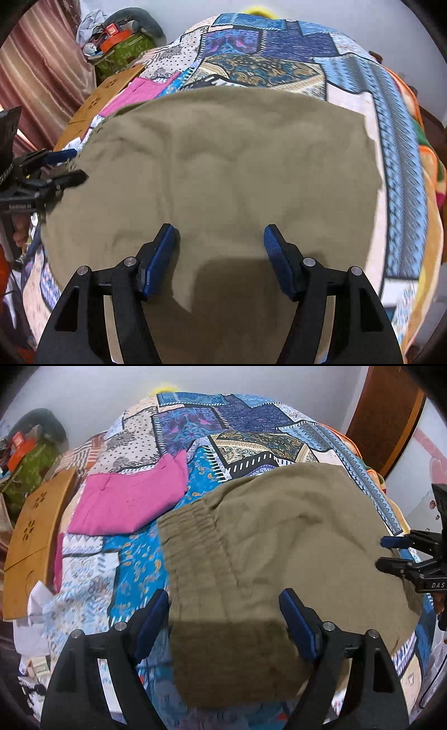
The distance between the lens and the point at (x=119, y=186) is 14.4 centimetres.
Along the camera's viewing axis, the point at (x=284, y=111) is 16.7 centimetres out.
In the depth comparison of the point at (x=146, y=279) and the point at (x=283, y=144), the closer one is the point at (x=146, y=279).
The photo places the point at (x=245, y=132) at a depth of 15.7 centimetres.
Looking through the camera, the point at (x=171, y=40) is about 117.0 centimetres away.
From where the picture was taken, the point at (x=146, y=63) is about 68.4 centimetres away.
